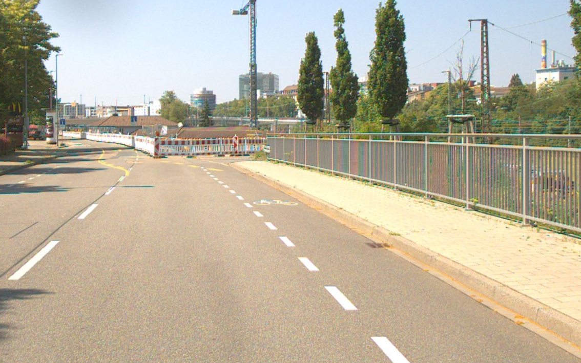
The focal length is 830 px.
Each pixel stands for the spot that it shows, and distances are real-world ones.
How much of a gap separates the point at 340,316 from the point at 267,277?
1945 mm

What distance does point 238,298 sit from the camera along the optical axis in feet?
25.8

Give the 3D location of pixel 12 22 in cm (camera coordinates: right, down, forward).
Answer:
(-2133, -1157, 6163)

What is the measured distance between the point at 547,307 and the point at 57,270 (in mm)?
5090

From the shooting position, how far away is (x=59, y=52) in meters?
76.5

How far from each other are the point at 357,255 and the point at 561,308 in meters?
3.95

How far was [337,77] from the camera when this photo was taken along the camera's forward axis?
34463 millimetres

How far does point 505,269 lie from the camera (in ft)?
29.0

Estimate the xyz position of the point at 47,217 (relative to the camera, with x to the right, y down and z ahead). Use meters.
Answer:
(-4.42, 0.63, 14.85)

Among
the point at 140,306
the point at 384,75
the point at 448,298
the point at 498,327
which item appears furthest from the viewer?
the point at 384,75

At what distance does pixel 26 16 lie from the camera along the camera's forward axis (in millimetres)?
72224

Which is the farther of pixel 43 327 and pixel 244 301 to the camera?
pixel 244 301

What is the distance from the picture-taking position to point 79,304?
728cm

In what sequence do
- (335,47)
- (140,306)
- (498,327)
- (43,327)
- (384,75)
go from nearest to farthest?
(43,327), (498,327), (140,306), (384,75), (335,47)

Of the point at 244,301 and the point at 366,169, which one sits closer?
the point at 244,301

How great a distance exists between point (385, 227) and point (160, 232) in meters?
3.47

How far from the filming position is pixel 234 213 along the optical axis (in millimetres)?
15864

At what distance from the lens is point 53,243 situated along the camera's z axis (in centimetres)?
1121

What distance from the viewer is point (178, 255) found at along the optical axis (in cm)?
1039

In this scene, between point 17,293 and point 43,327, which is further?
point 17,293

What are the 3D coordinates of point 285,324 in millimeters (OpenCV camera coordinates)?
(-48, 1111, 6841)

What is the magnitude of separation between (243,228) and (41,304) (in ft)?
20.9

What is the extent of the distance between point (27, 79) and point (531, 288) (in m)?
71.3
